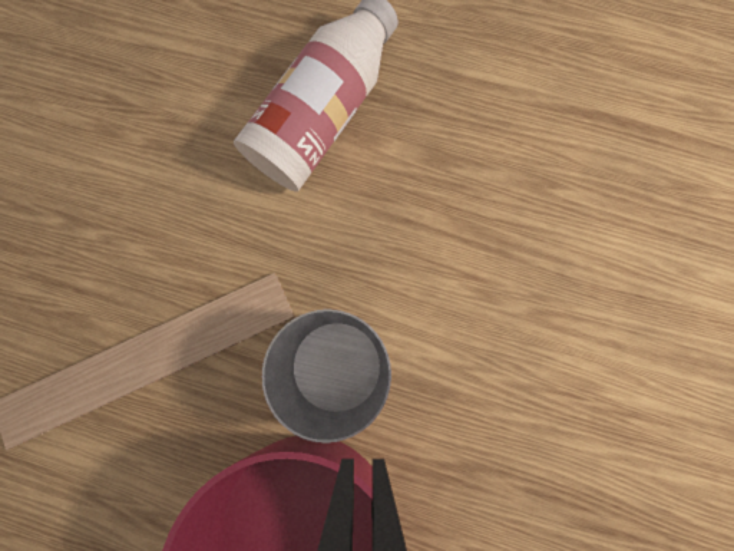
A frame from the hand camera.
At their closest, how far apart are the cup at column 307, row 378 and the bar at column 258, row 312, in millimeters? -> 15 millimeters
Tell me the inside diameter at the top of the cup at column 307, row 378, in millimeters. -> 68 millimeters
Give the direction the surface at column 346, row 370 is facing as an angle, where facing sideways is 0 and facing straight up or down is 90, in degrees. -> 90 degrees
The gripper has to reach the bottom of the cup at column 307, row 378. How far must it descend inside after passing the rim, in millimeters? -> 56 millimeters
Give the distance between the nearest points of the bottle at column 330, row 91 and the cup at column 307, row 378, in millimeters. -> 88 millimeters
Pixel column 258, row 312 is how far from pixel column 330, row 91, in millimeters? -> 155 millimeters
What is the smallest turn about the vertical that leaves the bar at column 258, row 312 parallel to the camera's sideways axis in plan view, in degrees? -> 25 degrees
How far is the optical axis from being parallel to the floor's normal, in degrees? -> 9 degrees
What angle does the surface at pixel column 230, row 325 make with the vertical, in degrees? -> 90 degrees
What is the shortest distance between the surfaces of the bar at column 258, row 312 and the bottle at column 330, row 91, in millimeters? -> 60 millimeters
